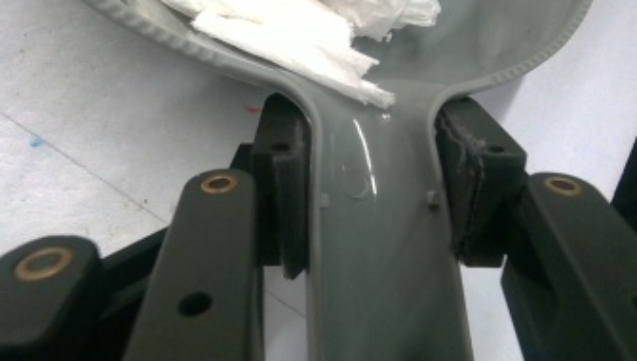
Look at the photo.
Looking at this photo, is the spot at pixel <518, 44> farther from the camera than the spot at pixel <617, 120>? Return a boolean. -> false
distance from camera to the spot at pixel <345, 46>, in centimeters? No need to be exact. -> 10 cm
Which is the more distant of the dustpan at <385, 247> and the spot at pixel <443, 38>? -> the spot at pixel <443, 38>
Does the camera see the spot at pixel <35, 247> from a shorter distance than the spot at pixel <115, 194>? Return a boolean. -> true
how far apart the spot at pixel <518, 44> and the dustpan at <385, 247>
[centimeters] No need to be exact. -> 7 cm
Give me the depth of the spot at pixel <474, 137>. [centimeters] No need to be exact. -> 8 cm
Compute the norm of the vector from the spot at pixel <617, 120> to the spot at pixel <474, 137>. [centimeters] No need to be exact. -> 11 cm
